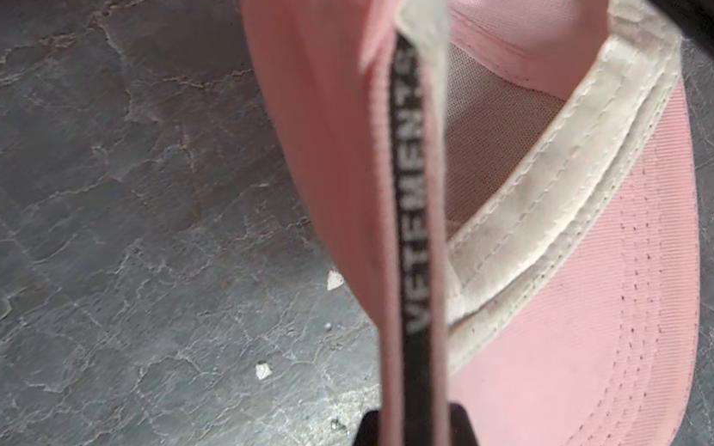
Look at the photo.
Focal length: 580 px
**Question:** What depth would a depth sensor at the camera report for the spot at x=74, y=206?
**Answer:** around 25.9cm

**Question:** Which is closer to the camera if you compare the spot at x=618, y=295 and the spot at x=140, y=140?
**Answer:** the spot at x=618, y=295

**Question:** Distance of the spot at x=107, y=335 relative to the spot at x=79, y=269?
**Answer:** around 2.9cm

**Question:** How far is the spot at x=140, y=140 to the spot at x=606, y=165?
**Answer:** around 19.5cm

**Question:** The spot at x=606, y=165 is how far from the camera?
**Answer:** around 15.5cm

